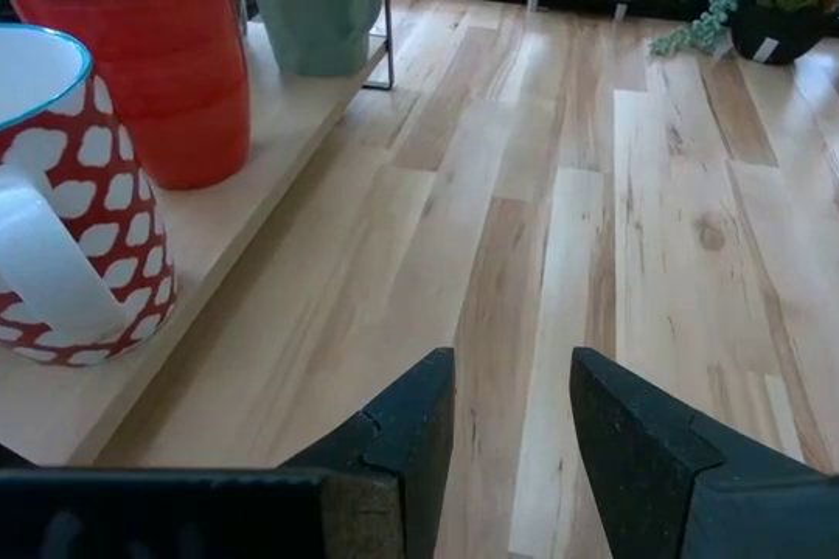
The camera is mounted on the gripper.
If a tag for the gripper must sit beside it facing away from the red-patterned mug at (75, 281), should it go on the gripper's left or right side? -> right
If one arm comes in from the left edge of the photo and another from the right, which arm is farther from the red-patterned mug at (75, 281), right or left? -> right
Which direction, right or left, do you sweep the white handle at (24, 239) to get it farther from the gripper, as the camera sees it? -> left
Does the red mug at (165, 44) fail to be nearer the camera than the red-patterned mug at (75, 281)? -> yes
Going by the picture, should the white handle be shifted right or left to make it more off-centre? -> left
